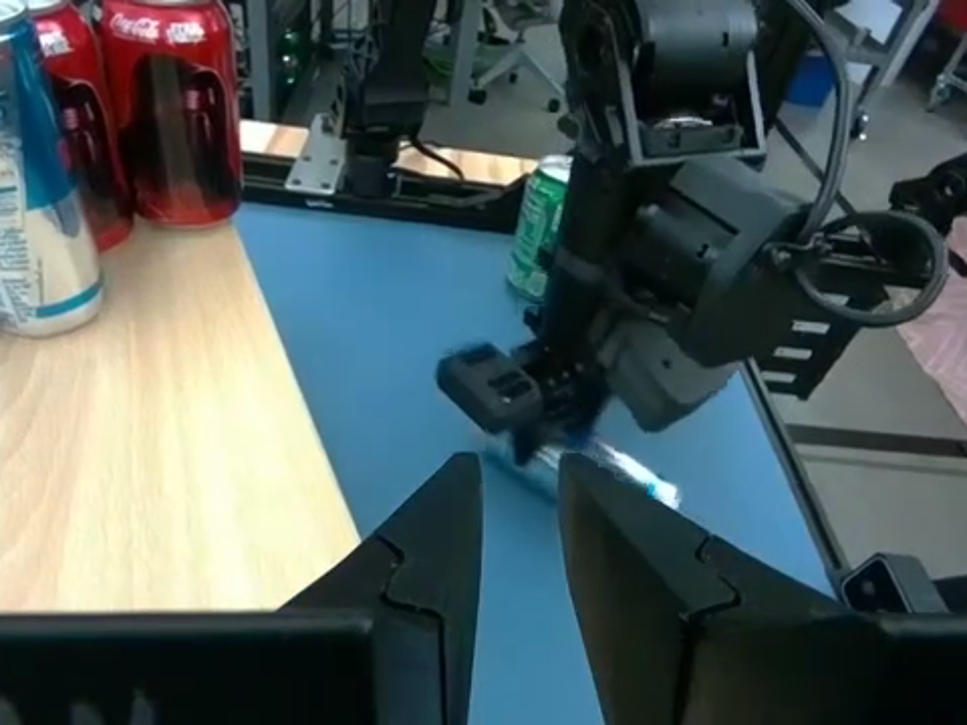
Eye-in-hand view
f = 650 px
In the wrist camera view, aligning the jaws with the red Coke can at (168, 39) takes a move of 144 mm left and 96 mm up.
Along where the gripper points, the separation between its tips and the red Coke can at (168, 39) is 232 mm.
